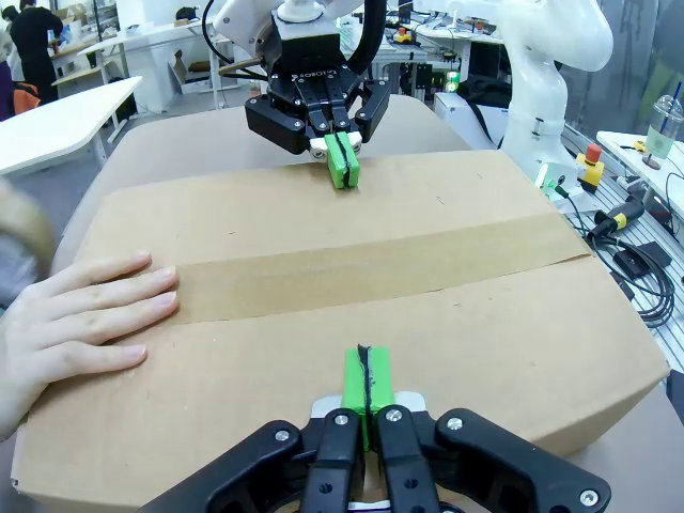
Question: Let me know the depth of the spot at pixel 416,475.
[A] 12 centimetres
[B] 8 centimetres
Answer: B

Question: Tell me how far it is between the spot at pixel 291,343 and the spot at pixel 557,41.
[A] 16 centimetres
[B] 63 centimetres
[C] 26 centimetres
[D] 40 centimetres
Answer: B

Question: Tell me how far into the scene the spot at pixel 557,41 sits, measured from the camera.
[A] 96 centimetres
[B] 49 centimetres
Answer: B

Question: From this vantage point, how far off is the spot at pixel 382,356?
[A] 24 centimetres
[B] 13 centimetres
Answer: B

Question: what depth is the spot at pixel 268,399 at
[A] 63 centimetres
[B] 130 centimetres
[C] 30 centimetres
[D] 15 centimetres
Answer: D

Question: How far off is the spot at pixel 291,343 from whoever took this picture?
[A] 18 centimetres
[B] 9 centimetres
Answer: A

